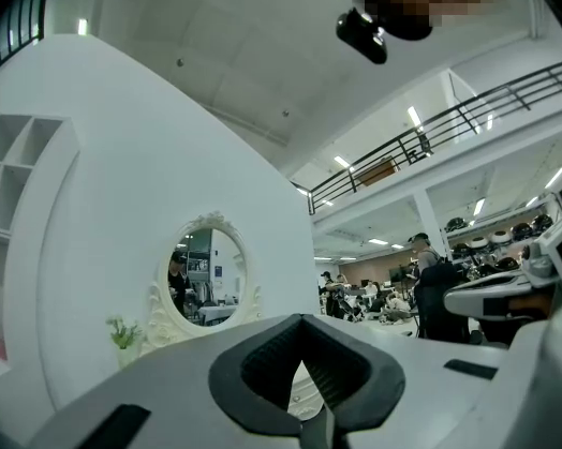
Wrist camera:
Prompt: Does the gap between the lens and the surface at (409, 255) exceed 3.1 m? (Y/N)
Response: Y

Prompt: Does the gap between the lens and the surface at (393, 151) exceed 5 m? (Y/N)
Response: N

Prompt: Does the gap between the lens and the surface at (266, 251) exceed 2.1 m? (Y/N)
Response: N

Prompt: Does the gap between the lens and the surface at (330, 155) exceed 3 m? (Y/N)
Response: Y

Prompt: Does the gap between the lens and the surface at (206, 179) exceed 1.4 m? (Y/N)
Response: N

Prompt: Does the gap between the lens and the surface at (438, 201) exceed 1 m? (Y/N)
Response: Y

